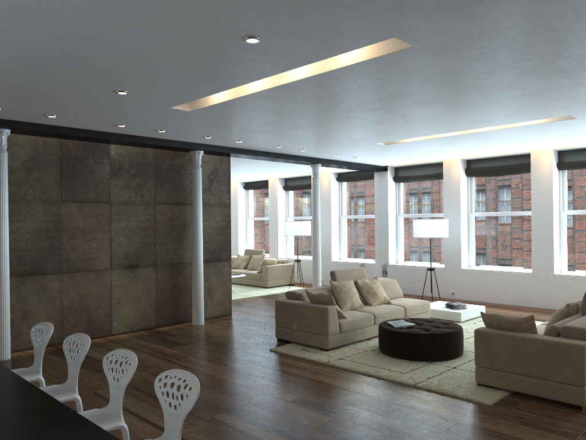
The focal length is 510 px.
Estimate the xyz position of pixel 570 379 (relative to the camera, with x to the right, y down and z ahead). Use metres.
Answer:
(2.46, 1.41, 4.49)

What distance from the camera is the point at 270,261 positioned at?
13.2m

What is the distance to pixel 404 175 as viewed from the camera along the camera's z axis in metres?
12.1

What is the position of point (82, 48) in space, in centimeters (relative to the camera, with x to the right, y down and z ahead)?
(-158, -128, 381)

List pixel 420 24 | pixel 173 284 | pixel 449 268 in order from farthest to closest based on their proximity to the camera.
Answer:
pixel 449 268, pixel 173 284, pixel 420 24

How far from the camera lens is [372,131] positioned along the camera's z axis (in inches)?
291

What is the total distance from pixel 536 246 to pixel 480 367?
5.46m

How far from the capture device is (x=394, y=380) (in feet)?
17.5

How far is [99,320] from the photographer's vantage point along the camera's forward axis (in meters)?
7.53

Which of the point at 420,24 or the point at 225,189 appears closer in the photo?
the point at 420,24

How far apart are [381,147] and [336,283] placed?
2.81 meters

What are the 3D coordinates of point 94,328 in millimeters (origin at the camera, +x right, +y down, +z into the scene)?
(-2923, 1598, 7480)

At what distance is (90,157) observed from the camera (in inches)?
294

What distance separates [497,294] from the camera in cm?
1023

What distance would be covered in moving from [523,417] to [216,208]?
608 centimetres

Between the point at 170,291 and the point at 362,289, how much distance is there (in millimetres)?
3148

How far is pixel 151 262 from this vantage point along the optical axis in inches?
320

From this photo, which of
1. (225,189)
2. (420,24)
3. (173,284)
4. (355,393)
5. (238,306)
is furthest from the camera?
(238,306)

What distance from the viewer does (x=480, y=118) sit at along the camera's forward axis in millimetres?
6563

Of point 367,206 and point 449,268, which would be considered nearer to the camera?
point 449,268

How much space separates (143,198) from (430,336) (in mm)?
4818

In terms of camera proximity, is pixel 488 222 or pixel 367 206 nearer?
pixel 488 222

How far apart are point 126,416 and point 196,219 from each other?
4350 mm
